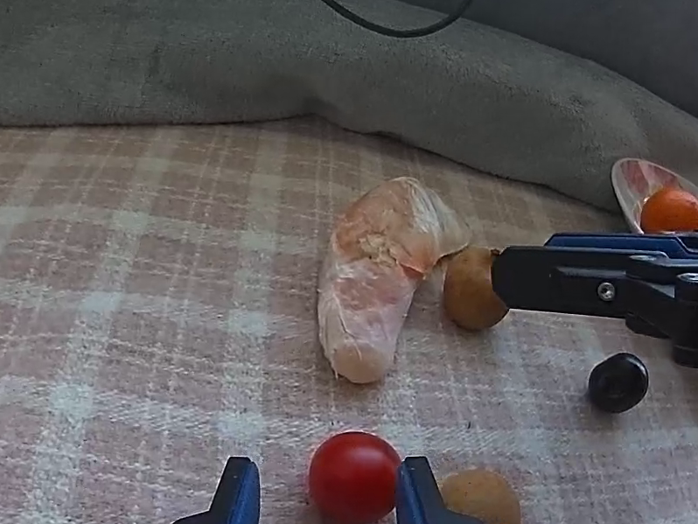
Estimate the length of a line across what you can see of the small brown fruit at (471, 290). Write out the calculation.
Real size: about 2.9 cm
Edges: (463, 250), (480, 329)
Size in the image = sqrt((480 - 463)^2 + (329 - 250)^2) = 81 px
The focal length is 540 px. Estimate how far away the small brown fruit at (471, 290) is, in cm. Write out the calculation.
Distance from the camera = focal length * real size / size in the image = 540 * 2.9 / 81 = 19.3 cm
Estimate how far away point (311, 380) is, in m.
0.165
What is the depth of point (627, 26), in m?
0.257
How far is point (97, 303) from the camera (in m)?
0.159
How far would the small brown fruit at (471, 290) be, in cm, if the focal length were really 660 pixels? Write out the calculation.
Distance from the camera = focal length * real size / size in the image = 660 * 2.9 / 81 = 23.6 cm
